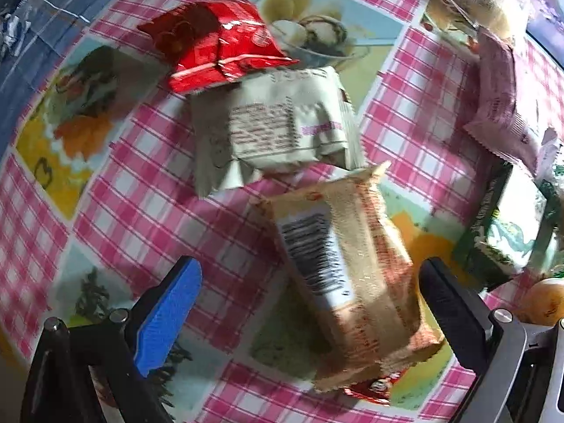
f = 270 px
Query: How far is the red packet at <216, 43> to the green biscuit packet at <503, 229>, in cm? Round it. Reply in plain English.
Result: distance from the red packet at <216, 43> to the green biscuit packet at <503, 229> is roughly 17 cm
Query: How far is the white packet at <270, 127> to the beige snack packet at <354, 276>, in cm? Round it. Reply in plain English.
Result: distance from the white packet at <270, 127> to the beige snack packet at <354, 276> is roughly 8 cm
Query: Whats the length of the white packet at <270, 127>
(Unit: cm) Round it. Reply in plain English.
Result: The longest measurement of the white packet at <270, 127> is around 9 cm.
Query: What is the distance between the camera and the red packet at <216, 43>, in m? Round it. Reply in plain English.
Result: From the lens, the red packet at <216, 43> is about 0.11 m away.
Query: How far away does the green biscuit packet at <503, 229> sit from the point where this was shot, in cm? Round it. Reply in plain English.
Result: The green biscuit packet at <503, 229> appears at a camera distance of 12 cm.
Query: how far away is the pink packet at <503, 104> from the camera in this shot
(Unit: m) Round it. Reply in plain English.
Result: From where the picture was taken, the pink packet at <503, 104> is about 0.13 m away.
